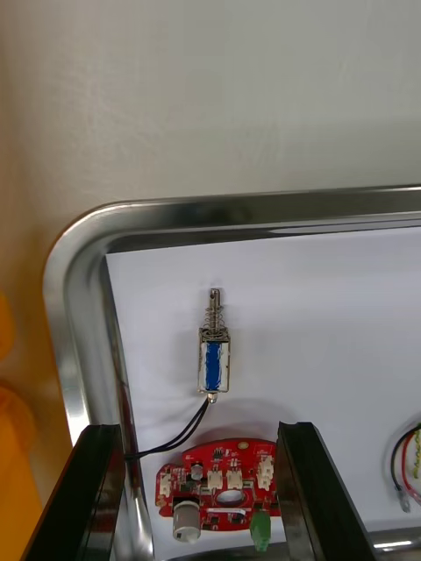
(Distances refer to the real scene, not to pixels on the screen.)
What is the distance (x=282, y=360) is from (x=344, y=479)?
100 mm

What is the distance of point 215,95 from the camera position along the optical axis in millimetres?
152

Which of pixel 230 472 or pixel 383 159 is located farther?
pixel 230 472

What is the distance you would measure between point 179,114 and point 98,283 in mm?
85

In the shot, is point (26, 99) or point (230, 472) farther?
point (230, 472)

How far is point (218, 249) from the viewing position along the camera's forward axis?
0.549 feet

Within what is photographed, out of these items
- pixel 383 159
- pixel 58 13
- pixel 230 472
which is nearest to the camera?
pixel 58 13

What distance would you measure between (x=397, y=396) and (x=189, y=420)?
12.4 cm

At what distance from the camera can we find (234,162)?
0.160m

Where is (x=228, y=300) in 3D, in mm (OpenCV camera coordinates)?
(13, 14, 176)

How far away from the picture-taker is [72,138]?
15.2 centimetres

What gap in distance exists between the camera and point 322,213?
0.141 metres

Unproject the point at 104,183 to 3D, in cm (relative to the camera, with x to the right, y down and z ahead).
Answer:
(-4.5, -4.1, 15.8)

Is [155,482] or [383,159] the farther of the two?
[155,482]

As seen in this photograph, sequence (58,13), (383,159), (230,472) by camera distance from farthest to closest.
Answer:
(230,472) > (383,159) > (58,13)

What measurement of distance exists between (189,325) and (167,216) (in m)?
0.064

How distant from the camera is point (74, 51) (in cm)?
14.3

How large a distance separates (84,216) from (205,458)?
0.143 meters

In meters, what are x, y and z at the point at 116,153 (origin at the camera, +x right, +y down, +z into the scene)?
(-0.039, -0.053, 0.155)

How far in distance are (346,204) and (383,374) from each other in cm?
11.3

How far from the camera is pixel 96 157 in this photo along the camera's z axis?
6.10 inches

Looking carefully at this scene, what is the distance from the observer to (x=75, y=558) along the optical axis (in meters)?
0.064

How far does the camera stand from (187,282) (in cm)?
17.1
